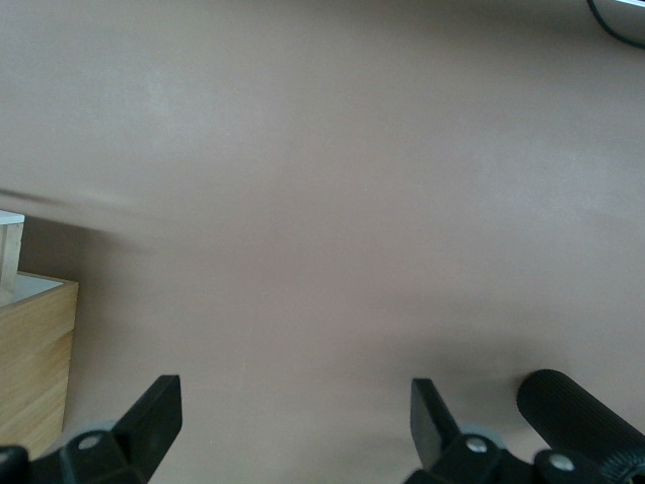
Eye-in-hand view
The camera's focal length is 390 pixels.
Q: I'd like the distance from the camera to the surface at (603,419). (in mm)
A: approximately 473 mm
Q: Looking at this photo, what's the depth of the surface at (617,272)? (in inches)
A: approximately 23 in
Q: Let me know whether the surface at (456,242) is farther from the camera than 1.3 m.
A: no
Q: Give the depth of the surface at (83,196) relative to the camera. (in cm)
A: approximately 56 cm
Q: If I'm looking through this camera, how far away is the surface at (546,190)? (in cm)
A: approximately 56 cm
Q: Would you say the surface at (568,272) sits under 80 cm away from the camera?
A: yes
